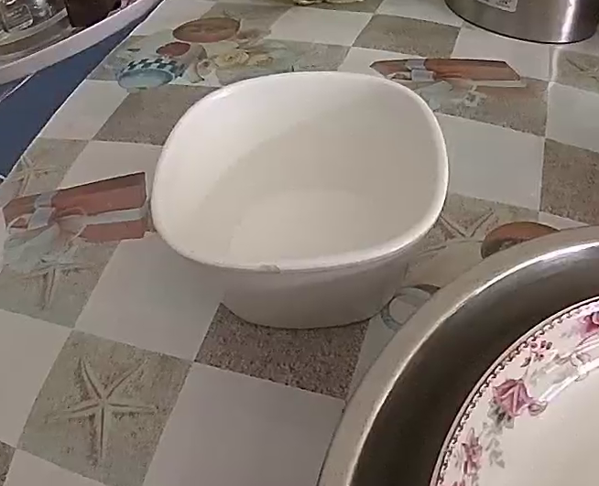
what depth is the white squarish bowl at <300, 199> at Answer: 28.0 cm
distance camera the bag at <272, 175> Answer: No bag visible
